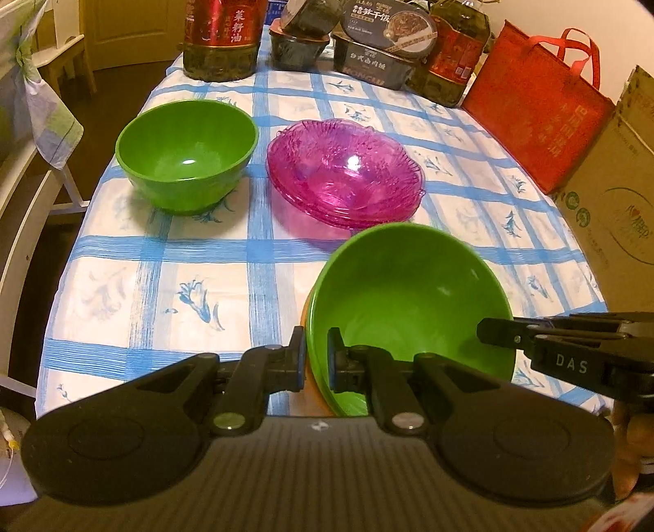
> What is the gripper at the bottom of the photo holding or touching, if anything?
Its jaws are at the nearest green bowl, but it isn't clear whether they are gripping it.
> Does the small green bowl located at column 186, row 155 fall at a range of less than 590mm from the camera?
yes
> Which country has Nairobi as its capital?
Kenya
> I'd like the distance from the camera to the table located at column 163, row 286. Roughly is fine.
about 255mm
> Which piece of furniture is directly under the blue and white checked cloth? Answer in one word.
Table
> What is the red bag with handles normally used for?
Carrying things
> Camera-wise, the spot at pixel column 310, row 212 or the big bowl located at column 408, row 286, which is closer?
the big bowl located at column 408, row 286
